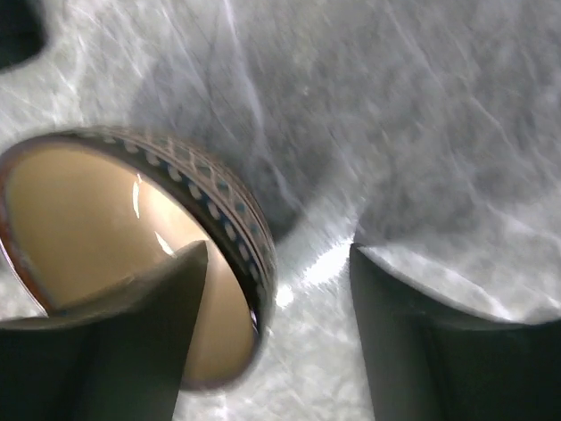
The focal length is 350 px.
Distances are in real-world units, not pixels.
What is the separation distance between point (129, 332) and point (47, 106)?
0.498 feet

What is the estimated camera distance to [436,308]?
0.262 feet

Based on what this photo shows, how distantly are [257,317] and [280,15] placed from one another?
10.0cm

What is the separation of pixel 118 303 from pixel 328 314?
11.9 cm

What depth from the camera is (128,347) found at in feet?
0.259

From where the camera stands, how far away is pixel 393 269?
0.153 m

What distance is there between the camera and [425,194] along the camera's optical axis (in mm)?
131

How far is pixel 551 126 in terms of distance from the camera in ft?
0.349

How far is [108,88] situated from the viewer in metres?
0.159

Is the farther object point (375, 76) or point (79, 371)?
point (375, 76)

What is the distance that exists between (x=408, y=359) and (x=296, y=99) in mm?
96

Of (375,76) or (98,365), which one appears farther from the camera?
(375,76)

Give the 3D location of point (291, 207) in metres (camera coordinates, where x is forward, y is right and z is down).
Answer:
(0.156, 0.005, -0.001)

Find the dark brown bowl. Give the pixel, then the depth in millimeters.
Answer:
(103,210), 156 millimeters

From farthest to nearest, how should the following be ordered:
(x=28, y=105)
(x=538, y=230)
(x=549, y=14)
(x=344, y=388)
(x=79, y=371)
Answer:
(x=344, y=388) > (x=28, y=105) > (x=538, y=230) > (x=549, y=14) > (x=79, y=371)

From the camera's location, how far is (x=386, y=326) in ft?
0.281

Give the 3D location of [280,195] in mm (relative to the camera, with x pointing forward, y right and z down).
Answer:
(154, 0, -6)

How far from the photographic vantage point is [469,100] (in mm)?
111
